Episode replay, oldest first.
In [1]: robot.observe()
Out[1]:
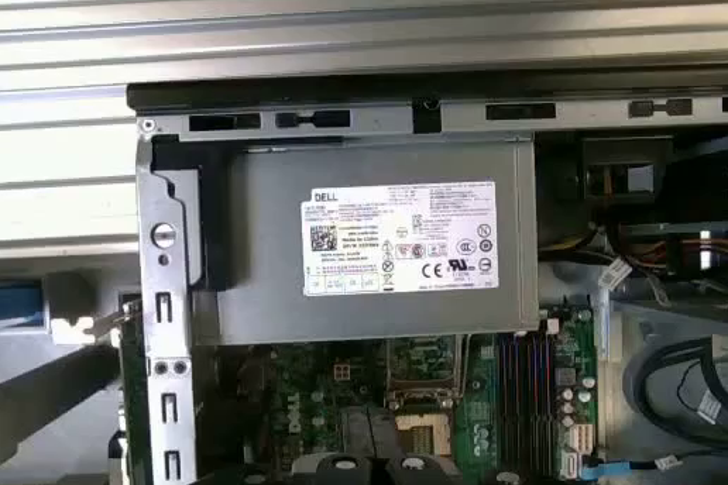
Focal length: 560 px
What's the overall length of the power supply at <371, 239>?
Somewhere around 122 millimetres.
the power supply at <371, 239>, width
The power supply at <371, 239>: about 77 millimetres.
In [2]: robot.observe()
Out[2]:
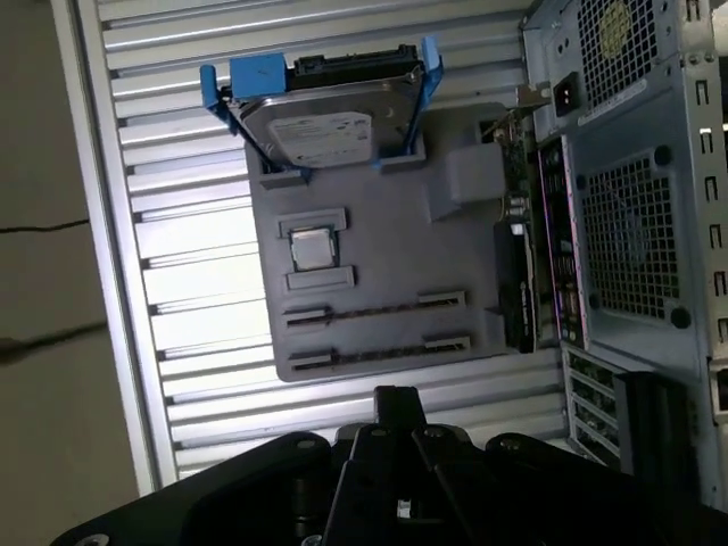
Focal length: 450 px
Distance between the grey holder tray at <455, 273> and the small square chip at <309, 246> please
Close to 121 millimetres.
